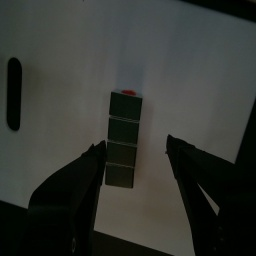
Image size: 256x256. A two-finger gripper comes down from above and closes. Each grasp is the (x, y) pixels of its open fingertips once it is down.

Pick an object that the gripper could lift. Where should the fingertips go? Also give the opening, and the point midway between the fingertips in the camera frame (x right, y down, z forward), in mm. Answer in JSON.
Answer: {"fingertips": [[103, 132], [146, 139]], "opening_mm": 56, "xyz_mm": [-6, 7, 205]}

